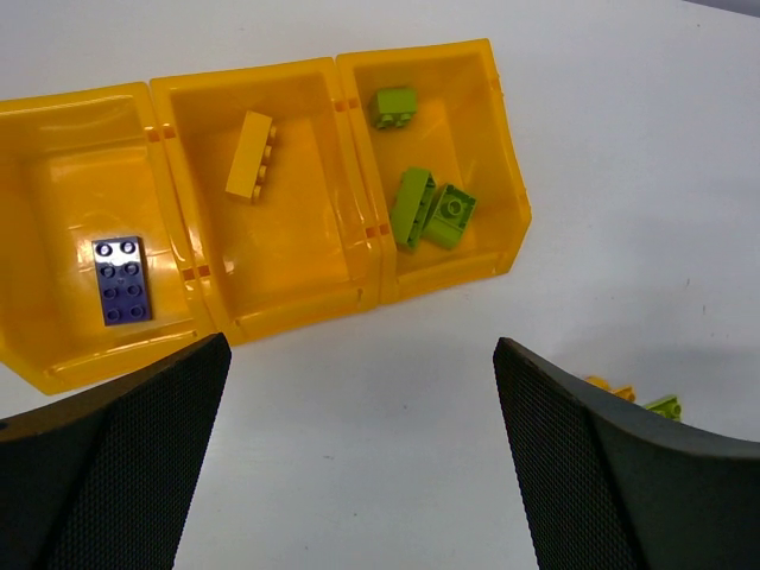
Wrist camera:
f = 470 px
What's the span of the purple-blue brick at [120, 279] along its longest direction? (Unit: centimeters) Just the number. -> 6.4
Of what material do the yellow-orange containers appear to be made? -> The containers appear to be made of plastic.
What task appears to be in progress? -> Sorting toy bricks by colour
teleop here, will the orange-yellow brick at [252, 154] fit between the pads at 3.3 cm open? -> Yes.
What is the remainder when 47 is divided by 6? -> The remainder is 5
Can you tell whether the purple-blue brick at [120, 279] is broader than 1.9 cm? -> Yes.
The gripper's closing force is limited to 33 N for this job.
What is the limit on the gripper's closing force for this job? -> The closing force is limited to 33 N.
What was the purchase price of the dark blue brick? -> The price of the dark blue brick cannot be determined from the photo.
